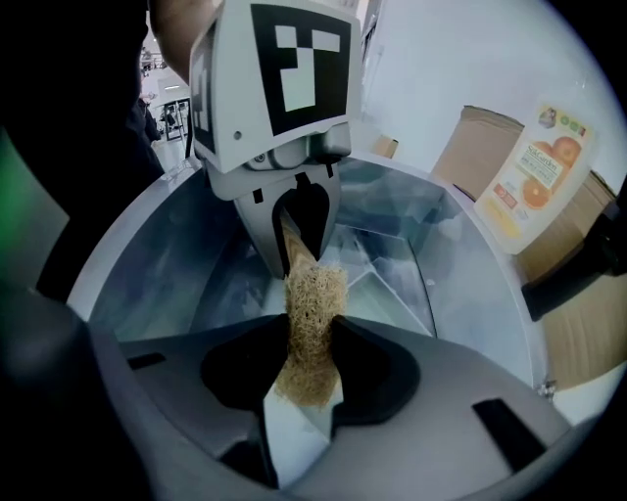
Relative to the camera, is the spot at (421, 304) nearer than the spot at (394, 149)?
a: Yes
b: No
a
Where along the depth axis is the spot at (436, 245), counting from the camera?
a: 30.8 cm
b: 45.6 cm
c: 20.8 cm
c
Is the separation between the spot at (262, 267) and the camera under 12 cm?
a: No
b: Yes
a
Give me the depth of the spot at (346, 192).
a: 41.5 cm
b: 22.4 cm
b
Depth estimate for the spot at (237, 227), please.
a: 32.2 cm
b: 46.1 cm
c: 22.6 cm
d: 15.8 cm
c
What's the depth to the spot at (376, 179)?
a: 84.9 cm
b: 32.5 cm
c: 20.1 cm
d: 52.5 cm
c
